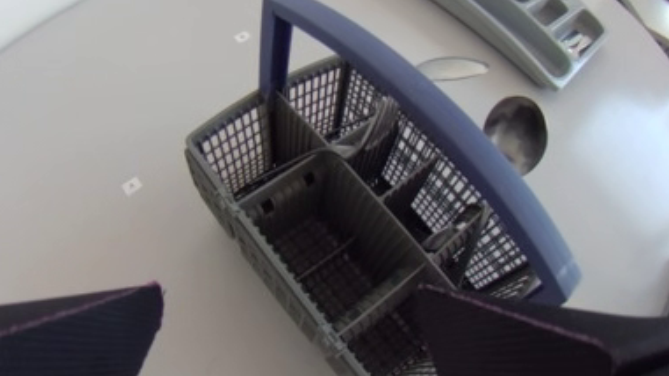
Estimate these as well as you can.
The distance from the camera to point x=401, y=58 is 17 centimetres.
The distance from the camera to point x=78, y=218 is 33 centimetres.
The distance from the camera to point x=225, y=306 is 31 centimetres.
